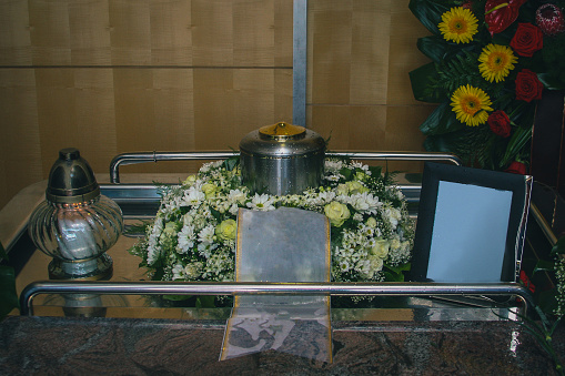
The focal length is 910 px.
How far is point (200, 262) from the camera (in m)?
1.939
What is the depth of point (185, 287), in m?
1.604
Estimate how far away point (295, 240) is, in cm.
181.1
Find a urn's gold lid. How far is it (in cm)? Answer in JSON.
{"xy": [282, 131], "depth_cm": 200.8}
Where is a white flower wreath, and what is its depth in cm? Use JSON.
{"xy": [223, 193], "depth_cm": 206.3}
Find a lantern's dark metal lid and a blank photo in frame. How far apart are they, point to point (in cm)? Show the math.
Lantern's dark metal lid: at (71, 179), depth ≈ 192.5 cm
Blank photo in frame: at (470, 225), depth ≈ 183.5 cm
Offset across the image ≈ 83.3 cm
Depth offset = 192.5 - 183.5 = 9.0 cm
Total distance = √(offset across the image² + depth offset²) = √(83.3² + 9.0²) = 83.8 cm
